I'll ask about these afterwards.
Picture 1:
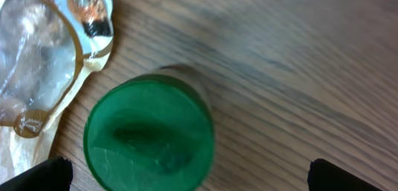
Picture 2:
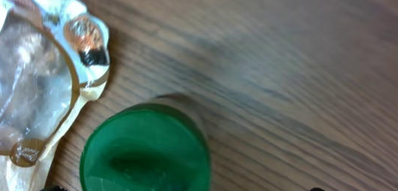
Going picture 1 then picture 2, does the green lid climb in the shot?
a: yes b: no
b
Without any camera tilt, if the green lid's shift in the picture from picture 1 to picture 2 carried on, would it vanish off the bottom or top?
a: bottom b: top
a
